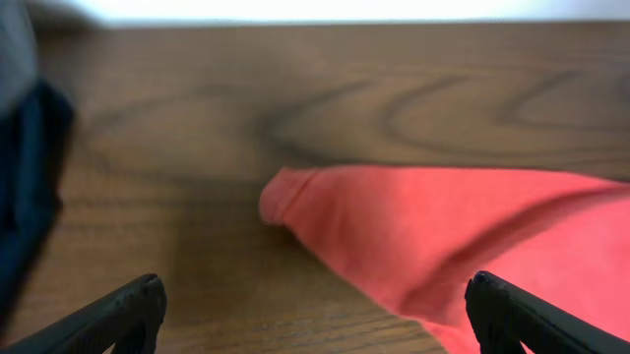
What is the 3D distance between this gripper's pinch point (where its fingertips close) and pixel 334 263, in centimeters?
9.6

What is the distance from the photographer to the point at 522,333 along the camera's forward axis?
7.3cm

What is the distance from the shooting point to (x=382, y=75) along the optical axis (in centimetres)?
25.6

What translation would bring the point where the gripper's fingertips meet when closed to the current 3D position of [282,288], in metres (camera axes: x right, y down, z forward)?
(-0.019, 0.029, 0.085)

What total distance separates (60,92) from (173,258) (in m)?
0.139

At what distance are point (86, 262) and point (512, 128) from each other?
0.305 metres

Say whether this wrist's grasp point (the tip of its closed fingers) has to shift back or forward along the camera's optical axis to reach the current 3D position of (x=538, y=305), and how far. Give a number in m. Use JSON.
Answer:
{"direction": "back", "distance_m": 0.024}

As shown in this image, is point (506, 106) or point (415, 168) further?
point (506, 106)

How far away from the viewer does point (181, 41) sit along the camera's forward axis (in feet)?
0.788

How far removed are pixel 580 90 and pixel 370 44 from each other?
0.637 feet

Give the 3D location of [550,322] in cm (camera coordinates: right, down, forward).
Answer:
(4.8, 3.0, 6.5)

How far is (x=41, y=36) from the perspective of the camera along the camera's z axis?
224 mm

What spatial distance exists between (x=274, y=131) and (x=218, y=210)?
6.6 cm

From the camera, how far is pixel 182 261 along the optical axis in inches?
7.01

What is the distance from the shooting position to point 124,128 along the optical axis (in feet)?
0.675

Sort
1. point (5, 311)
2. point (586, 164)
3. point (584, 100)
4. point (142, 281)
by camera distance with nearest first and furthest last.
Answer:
point (142, 281), point (5, 311), point (586, 164), point (584, 100)

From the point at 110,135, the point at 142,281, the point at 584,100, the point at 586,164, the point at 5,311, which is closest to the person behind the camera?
the point at 142,281

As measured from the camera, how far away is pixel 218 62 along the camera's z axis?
9.36 inches

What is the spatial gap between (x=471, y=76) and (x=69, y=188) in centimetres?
30.3

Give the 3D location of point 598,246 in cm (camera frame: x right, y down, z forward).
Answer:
(19.0, 4.7, 21.5)

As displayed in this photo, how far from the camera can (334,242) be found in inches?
7.56

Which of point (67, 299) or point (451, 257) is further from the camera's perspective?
point (451, 257)

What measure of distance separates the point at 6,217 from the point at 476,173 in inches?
10.92

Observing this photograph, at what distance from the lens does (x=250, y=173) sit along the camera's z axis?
205 millimetres

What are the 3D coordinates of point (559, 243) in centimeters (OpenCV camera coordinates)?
(16.2, 4.4, 21.2)

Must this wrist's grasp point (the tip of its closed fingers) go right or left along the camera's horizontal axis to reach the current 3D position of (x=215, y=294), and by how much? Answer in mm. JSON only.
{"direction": "left", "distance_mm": 55}

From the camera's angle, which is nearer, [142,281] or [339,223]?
[142,281]
